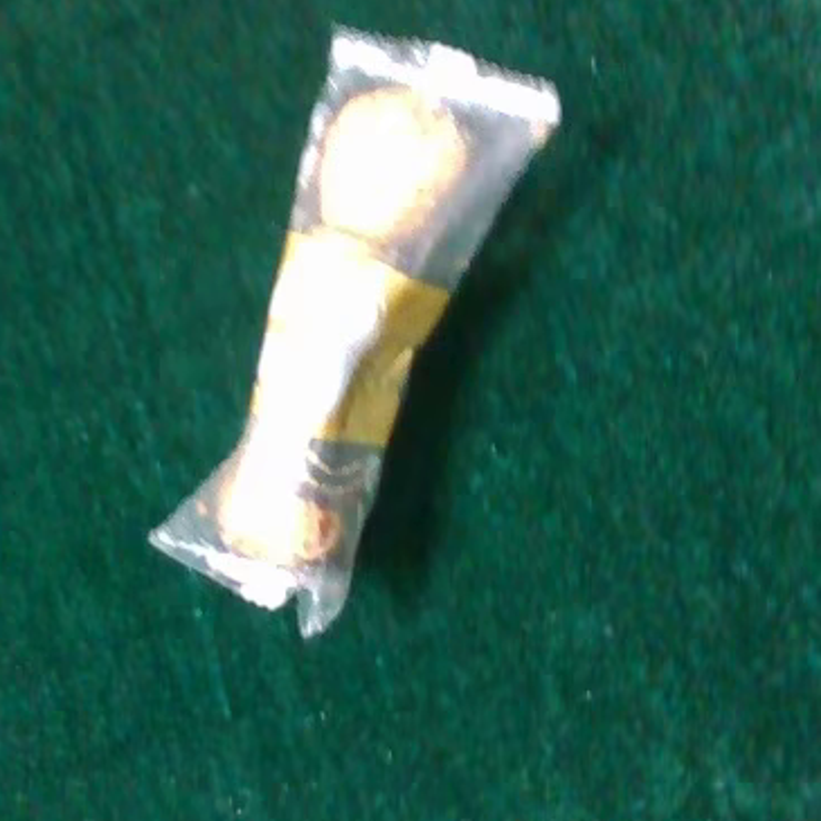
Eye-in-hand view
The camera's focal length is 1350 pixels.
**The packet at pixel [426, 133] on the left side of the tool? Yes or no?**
No

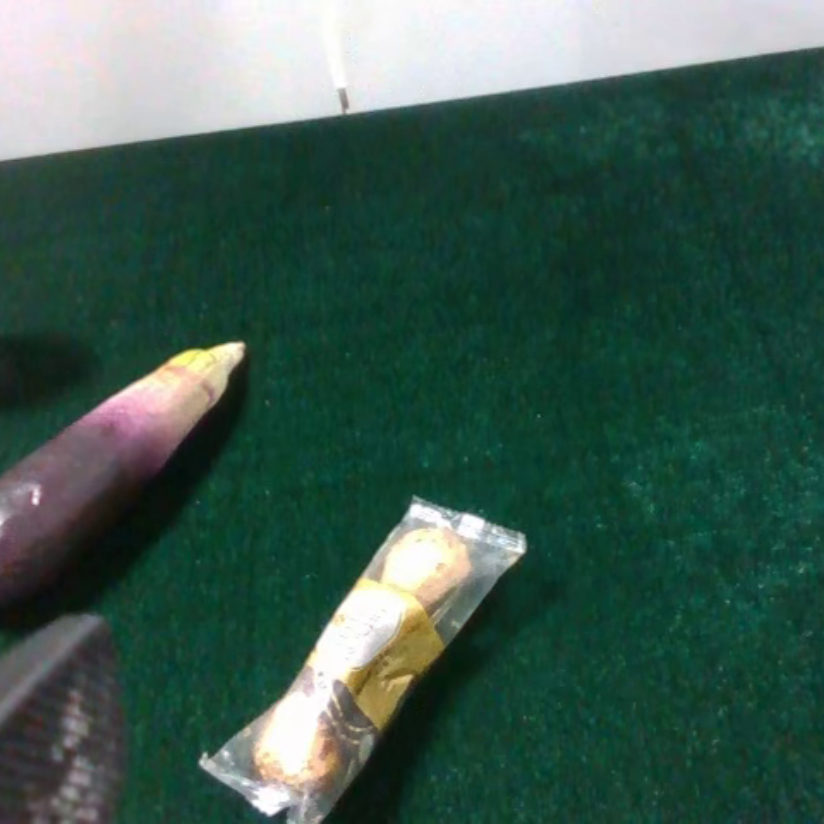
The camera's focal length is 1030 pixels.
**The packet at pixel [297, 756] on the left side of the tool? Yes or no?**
Yes

